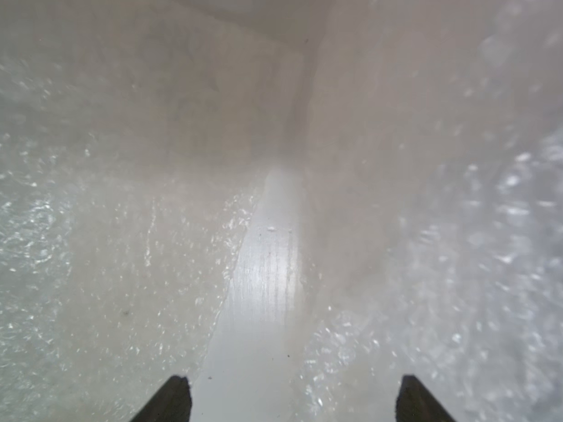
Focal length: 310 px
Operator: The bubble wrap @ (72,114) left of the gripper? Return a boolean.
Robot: True
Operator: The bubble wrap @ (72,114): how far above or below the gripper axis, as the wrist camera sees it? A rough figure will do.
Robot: On the wrist cam picture, the bubble wrap @ (72,114) is away from where the fingers aim, vertically, by 0.06 m up.
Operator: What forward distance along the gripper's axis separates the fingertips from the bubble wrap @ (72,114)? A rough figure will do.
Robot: The axial distance from the jaws to the bubble wrap @ (72,114) is 0.09 m.
